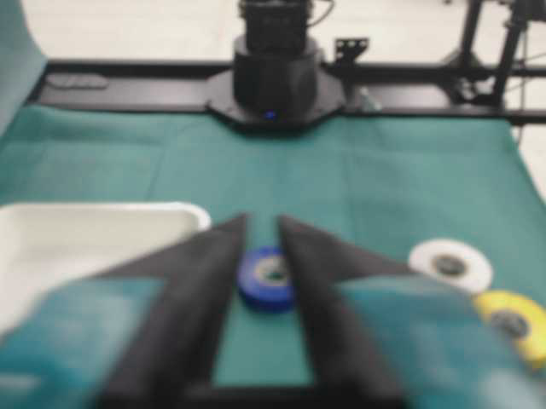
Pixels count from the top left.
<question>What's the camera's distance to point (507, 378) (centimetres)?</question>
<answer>8.8 cm</answer>
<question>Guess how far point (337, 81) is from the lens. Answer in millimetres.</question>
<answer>855 mm</answer>
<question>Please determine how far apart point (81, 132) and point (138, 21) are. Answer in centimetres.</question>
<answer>256.5 cm</answer>
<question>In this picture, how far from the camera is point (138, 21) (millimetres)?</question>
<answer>3100 mm</answer>
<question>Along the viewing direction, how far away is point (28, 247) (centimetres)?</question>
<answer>56.3 cm</answer>
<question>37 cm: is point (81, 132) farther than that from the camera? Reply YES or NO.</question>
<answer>YES</answer>
